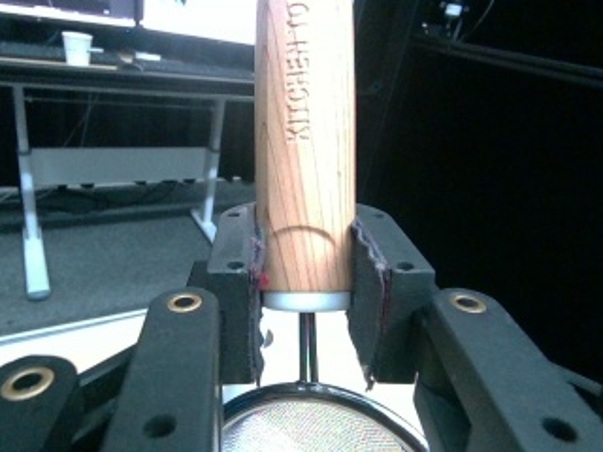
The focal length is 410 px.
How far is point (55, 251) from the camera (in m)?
1.591
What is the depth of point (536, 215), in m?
1.283
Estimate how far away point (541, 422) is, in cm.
5.0
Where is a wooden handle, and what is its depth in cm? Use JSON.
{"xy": [304, 44], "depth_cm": 9.5}
